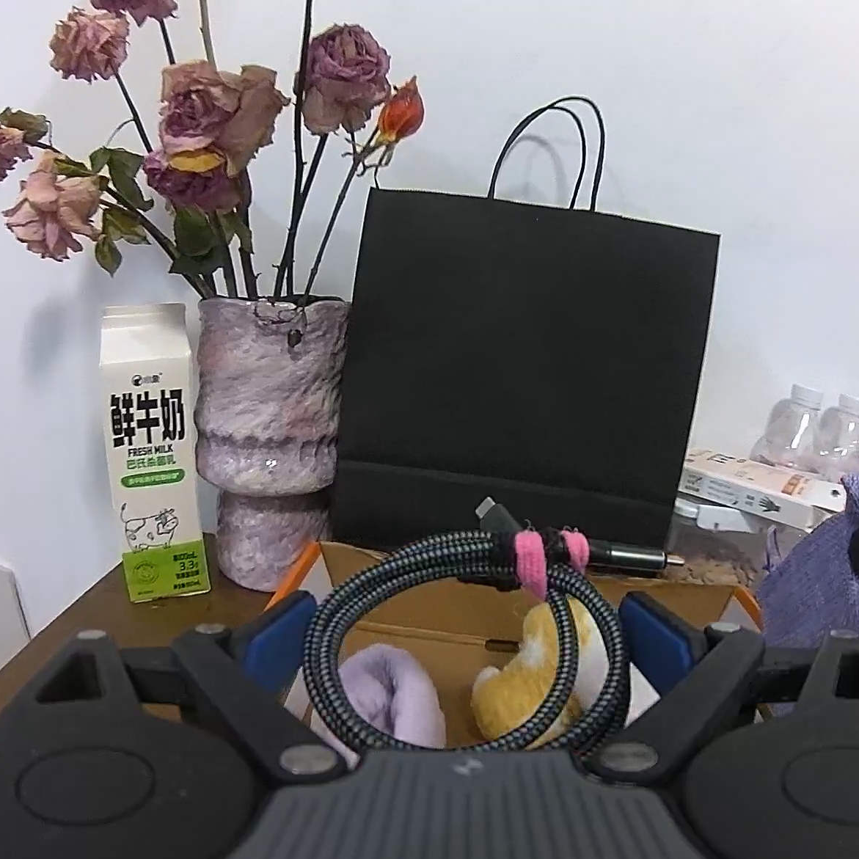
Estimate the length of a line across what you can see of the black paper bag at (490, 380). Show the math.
Real size ≈ 24.9 cm
Opposite edges: (344, 361), (693, 407)
Apparent size = √((693 - 344)² + (407 - 361)²) = 352 px
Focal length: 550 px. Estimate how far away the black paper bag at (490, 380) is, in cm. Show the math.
Distance from the camera = focal length · real size / apparent size = 550 · 24.9 / 352 = 38.9 cm
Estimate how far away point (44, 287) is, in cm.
47.3
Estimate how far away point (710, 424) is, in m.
0.487
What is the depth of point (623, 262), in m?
0.343
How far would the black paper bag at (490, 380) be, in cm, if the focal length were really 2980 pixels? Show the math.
Distance from the camera = focal length · real size / apparent size = 2980 · 24.9 / 352 = 210.8 cm
